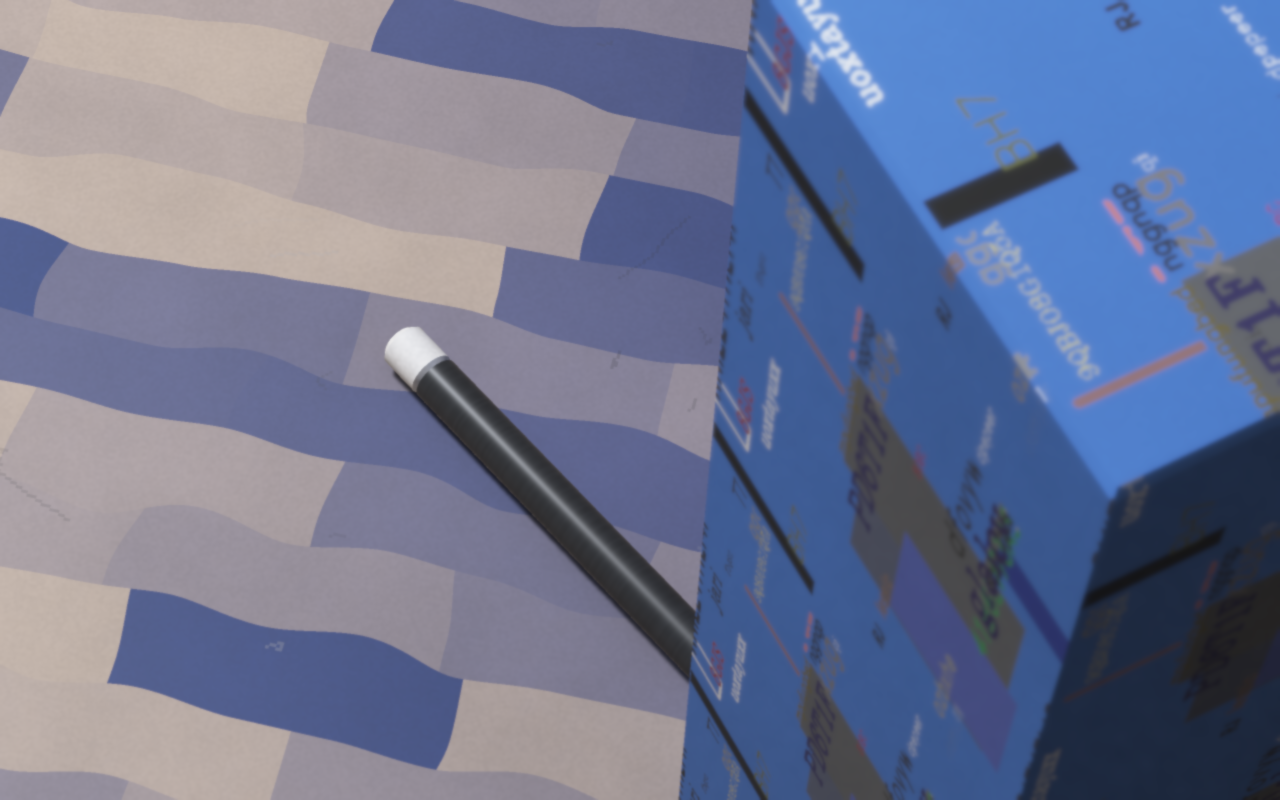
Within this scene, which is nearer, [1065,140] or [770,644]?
[1065,140]

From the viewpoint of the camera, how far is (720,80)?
54.4cm

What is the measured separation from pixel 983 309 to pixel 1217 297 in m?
0.020

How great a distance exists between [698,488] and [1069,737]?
0.196 meters

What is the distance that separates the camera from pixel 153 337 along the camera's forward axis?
0.516 meters

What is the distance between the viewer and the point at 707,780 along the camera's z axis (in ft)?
1.421

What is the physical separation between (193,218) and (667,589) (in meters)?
0.103

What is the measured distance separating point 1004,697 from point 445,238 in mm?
231

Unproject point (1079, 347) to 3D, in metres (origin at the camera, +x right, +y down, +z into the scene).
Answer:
(0.037, -0.004, 0.275)

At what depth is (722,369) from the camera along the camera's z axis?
352mm

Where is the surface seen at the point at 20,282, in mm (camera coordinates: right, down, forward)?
(-98, -19, 520)

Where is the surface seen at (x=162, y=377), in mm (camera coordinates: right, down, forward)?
(-74, -4, 512)

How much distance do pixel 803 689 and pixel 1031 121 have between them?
0.347 ft

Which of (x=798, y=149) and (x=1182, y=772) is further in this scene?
(x=1182, y=772)

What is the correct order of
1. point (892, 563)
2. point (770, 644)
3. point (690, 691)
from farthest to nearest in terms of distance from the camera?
point (690, 691) → point (770, 644) → point (892, 563)

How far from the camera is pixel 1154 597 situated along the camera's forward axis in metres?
0.292

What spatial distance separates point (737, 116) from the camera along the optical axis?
1.772 feet

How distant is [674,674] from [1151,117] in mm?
216

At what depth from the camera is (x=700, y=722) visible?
42.4 cm

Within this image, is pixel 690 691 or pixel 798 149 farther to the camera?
pixel 690 691

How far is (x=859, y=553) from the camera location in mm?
335

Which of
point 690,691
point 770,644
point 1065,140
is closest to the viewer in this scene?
point 1065,140

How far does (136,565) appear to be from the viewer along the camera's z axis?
1.625 ft
